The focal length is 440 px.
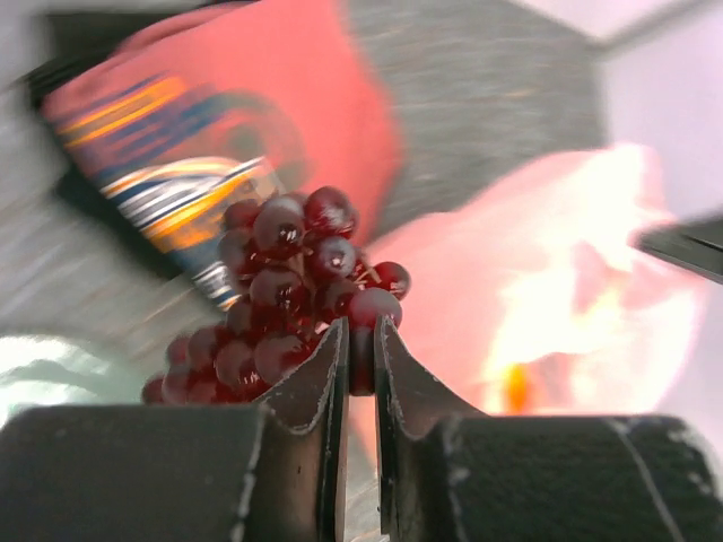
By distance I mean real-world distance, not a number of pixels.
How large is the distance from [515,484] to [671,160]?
93.0 cm

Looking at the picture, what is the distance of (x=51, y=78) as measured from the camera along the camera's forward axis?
12.41 inches

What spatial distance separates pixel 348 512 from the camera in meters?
0.448

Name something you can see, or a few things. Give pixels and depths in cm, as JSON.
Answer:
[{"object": "bag", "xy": [531, 294], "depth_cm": 29.2}, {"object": "grapes", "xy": [296, 283], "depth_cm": 18.4}]

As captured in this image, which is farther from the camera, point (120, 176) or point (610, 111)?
point (610, 111)

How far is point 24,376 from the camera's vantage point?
0.989 ft

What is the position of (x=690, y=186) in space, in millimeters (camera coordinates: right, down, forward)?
(552, -147, 748)

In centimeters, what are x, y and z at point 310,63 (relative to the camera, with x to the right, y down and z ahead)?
(-5.1, -18.4, 38.8)

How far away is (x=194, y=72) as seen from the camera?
1.070 ft

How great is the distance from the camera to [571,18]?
772mm

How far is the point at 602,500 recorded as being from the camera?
0.030m

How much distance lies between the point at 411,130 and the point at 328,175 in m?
0.190

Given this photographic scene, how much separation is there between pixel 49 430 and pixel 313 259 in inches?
6.17

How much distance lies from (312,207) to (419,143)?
39.6cm

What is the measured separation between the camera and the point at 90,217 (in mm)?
329

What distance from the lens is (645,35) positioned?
30.93 inches

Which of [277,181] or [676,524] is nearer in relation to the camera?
[676,524]
